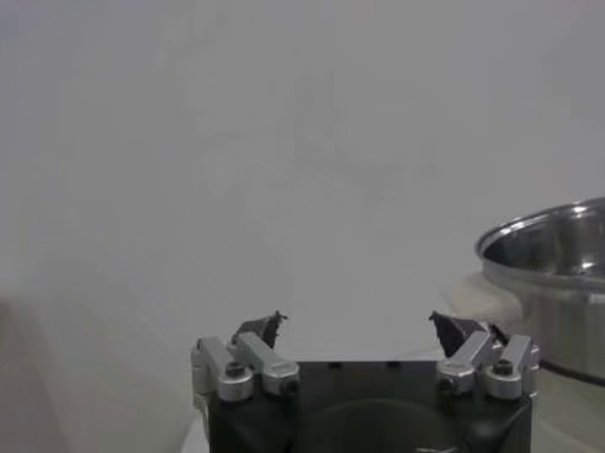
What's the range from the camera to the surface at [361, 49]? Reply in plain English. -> Depth: 58.7 centimeters.
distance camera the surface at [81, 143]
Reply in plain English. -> 61.1 centimeters, roughly.
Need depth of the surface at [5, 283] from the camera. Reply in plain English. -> Roughly 64.2 centimeters from the viewpoint.
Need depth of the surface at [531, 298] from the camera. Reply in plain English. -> 27.3 centimeters from the camera.
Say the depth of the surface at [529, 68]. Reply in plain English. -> About 58.2 centimeters.
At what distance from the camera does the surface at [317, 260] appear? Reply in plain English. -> Its depth is about 63.7 centimeters.
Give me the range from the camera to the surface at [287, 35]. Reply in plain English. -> That's 58.6 centimeters.
